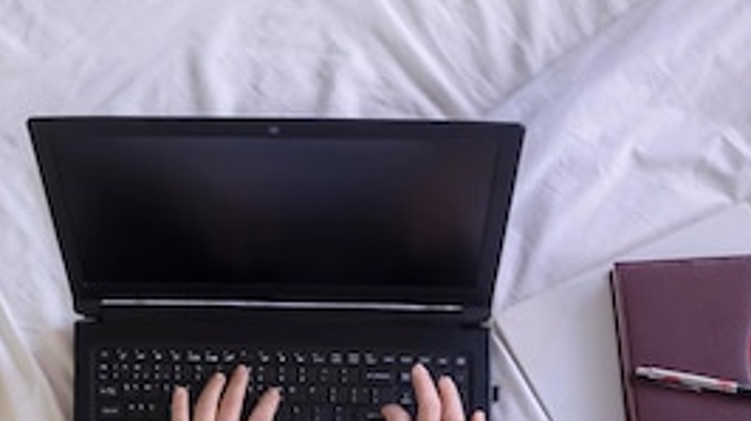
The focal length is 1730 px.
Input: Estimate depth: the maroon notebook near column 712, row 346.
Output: Around 1.55 m.
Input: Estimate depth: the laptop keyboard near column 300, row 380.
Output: Around 1.54 m.
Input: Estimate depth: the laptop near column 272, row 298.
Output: Around 1.55 m.
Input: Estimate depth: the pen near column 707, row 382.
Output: Around 1.54 m.
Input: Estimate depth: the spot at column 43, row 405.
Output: Around 1.59 m.
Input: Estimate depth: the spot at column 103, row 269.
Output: Around 1.53 m.
